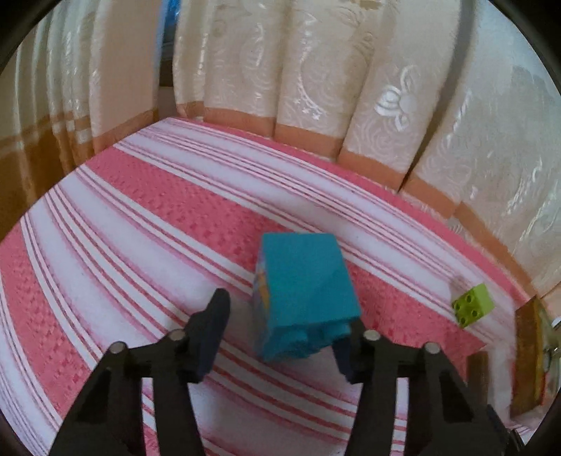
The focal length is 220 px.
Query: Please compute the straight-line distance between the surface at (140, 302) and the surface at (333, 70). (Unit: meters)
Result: Approx. 0.288 m.
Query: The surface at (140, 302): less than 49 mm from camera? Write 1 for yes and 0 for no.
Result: 0
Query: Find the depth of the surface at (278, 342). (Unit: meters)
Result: Approx. 0.073 m.
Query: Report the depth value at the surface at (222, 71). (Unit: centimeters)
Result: Approx. 22.3 cm.
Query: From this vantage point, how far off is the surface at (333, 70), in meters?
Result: Approx. 0.183 m.
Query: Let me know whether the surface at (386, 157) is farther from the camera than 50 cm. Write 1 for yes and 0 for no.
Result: 0
